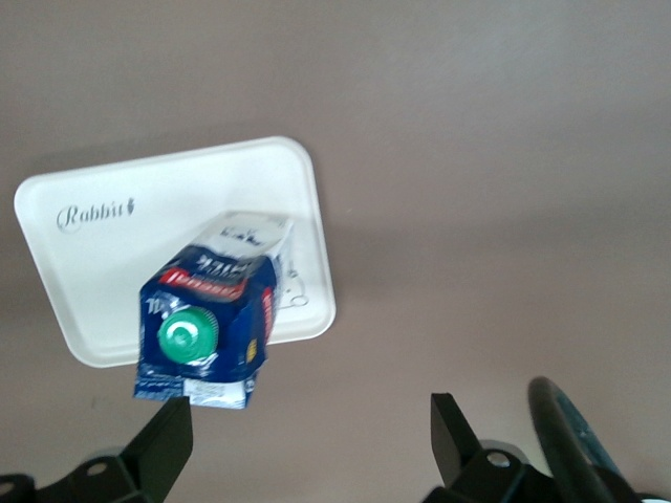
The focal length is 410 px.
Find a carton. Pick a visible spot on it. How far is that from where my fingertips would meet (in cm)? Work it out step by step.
Where the fingertips would meet: at (311, 400), depth ≈ 16.4 cm
Carton: at (204, 325), depth ≈ 23.8 cm
Forward = object depth − fingertip depth = 23.8 − 16.4 = 7.4 cm
Right of the fingertips ≈ -6.8 cm
Down from the fingertips ≈ -1.7 cm
Straight-line distance = √(forward² + right² + down²) = √(7.4² + (-6.8)² + (-1.7)²) = 10.2 cm
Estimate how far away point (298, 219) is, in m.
0.42
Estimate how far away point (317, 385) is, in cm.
49.0
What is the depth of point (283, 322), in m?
0.46
